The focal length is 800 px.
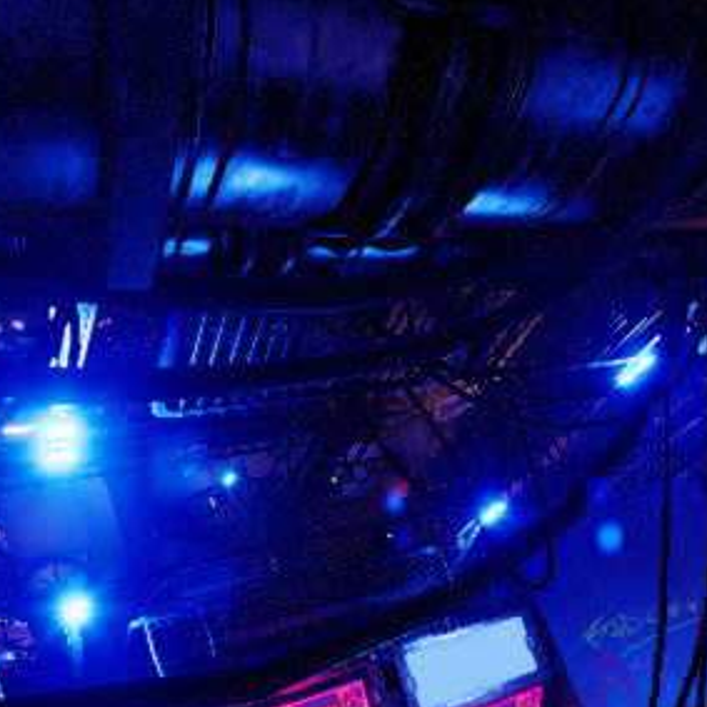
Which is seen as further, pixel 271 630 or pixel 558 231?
pixel 271 630

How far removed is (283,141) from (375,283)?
1.24 metres

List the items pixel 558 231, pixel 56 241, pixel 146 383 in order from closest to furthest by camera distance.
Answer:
pixel 146 383 → pixel 56 241 → pixel 558 231

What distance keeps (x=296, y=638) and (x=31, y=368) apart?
14.8m

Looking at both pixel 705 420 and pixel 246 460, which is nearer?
pixel 705 420

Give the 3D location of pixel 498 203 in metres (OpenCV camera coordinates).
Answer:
(0.58, -0.56, 3.24)

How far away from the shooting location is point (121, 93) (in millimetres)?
2146

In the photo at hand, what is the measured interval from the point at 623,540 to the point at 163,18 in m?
20.7

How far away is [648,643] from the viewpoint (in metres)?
18.6

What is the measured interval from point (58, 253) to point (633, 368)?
9.62 metres

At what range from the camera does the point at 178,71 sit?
214 centimetres

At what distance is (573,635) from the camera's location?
59.5 ft

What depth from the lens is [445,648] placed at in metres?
16.8

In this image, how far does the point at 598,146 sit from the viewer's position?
3085mm

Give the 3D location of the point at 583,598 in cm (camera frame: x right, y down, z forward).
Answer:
(581, 615, 1886)

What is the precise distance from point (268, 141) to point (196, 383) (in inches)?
35.1

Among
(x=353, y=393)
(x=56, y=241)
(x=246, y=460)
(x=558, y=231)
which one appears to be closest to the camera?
(x=56, y=241)

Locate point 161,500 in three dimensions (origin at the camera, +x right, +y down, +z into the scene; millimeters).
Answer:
(-13126, 10731, 58169)

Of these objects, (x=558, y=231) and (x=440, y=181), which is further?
(x=558, y=231)

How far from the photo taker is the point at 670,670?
18359 mm

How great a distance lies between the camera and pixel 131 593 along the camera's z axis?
49.2 m

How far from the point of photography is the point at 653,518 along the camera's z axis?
21.1 m

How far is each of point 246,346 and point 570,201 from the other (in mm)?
23384
